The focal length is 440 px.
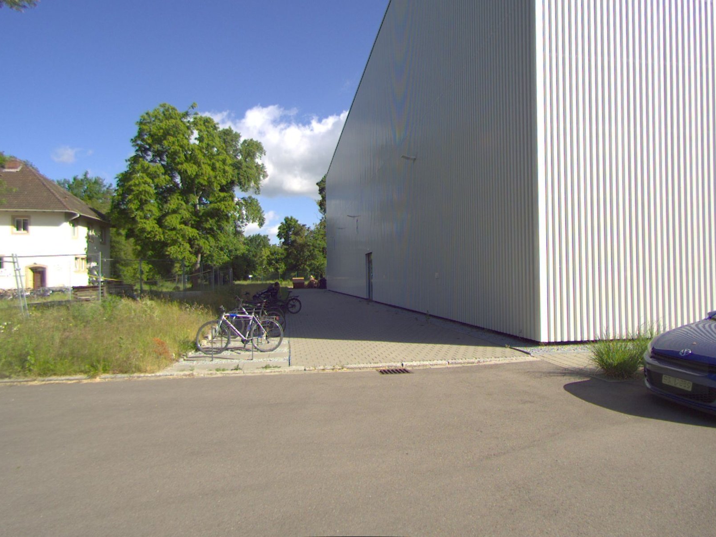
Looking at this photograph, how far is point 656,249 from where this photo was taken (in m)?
9.45

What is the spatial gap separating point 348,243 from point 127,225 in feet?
90.1

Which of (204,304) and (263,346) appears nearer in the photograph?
(263,346)

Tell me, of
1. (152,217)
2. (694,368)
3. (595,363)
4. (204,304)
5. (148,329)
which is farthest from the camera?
(152,217)

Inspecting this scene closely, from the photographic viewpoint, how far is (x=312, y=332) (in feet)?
39.5

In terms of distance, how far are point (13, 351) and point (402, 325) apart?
355 inches

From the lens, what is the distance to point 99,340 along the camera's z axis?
732cm

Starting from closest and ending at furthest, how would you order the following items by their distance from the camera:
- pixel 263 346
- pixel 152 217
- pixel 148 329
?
pixel 148 329 < pixel 263 346 < pixel 152 217

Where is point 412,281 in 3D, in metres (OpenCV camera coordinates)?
(2.22, 0.52, 17.68)

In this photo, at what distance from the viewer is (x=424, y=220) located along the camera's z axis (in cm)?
1624

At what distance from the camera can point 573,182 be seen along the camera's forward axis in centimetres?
918

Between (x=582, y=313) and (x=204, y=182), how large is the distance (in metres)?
41.9

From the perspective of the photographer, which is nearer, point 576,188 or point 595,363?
point 595,363

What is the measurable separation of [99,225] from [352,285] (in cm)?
3087

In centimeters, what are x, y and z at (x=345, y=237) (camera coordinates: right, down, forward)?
(-102, -249, 3740)

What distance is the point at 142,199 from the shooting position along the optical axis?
43.3 meters

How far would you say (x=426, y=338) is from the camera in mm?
10286

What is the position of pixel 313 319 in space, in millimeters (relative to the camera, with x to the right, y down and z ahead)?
(-1560, 1741, 15502)

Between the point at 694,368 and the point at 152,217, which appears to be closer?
the point at 694,368

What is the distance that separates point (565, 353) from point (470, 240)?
4658 millimetres

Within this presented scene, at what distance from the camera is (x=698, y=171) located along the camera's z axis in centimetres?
967

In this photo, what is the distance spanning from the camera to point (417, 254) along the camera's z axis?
17119 mm

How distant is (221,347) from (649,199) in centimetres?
966
